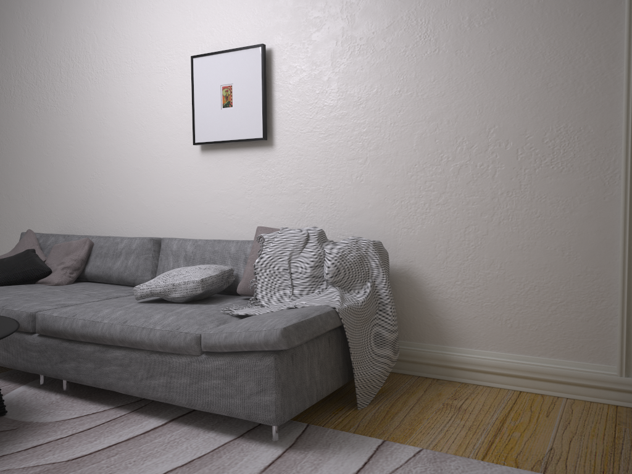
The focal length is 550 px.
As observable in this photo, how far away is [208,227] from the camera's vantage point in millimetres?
3669

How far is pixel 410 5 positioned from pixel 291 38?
0.76m

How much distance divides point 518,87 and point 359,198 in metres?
1.02

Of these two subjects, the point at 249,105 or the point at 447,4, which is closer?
the point at 447,4

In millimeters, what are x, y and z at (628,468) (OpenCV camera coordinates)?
(1040, 826, 1955)

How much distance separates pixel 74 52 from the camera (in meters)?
4.19

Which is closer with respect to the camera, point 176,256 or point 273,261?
point 273,261

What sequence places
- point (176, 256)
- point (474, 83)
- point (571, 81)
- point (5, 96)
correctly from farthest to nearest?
point (5, 96)
point (176, 256)
point (474, 83)
point (571, 81)

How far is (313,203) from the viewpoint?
327 cm

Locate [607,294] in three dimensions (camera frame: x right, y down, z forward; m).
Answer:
(1.26, 0.26, 2.55)

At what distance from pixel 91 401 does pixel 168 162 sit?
176 centimetres

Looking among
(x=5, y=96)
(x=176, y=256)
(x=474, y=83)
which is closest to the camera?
(x=474, y=83)

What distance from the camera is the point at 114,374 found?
249 centimetres

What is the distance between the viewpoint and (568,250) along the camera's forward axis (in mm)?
2623

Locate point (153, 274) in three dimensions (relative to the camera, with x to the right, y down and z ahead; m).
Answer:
(-1.17, 0.23, 3.46)

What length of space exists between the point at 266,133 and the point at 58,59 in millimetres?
2126

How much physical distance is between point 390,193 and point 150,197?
6.07 ft

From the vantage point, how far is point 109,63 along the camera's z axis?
13.2 feet

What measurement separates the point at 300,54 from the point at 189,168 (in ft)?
3.63

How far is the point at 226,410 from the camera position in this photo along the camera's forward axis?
219 centimetres

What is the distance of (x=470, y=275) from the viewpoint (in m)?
2.85

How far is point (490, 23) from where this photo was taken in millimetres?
2728

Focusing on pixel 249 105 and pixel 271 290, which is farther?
pixel 249 105
